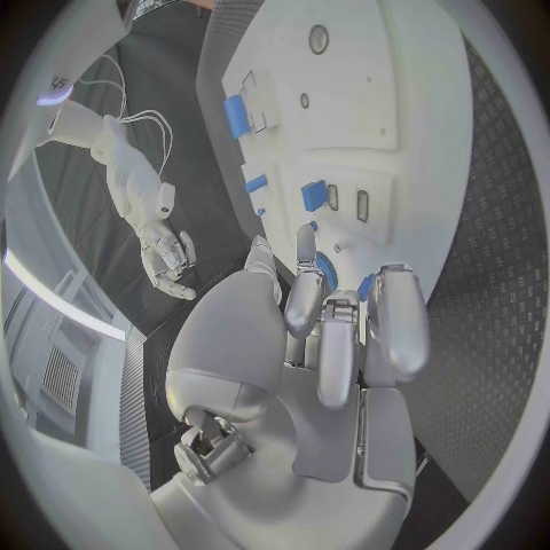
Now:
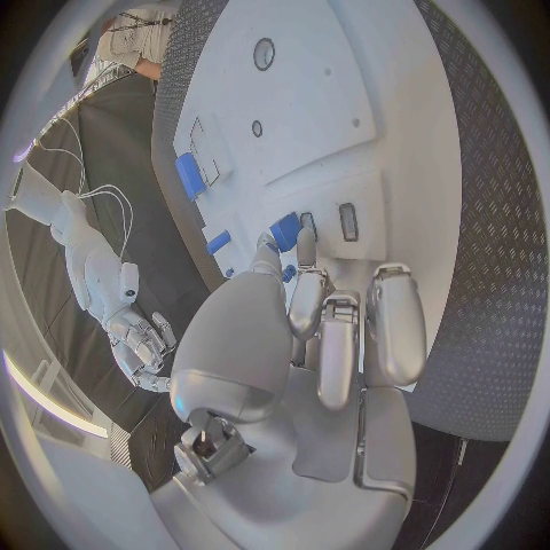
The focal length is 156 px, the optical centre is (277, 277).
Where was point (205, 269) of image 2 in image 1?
[238, 201]
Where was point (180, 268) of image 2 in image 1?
[213, 194]
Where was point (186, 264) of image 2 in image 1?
[219, 191]
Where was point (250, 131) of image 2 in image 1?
[298, 100]
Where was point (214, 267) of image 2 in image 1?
[248, 203]
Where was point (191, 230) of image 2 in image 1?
[230, 164]
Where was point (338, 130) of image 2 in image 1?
[368, 131]
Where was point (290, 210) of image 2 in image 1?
[321, 178]
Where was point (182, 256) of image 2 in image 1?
[216, 182]
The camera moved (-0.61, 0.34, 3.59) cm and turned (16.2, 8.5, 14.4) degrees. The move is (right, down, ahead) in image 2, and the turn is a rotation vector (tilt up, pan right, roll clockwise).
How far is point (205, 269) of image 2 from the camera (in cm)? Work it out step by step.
In image 1: (238, 201)
Lens distortion: too large to triangulate
Depth ≈ 53.3 cm
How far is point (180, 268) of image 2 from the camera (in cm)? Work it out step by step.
In image 1: (213, 194)
Lens distortion: too large to triangulate
Depth ≈ 99.1 cm
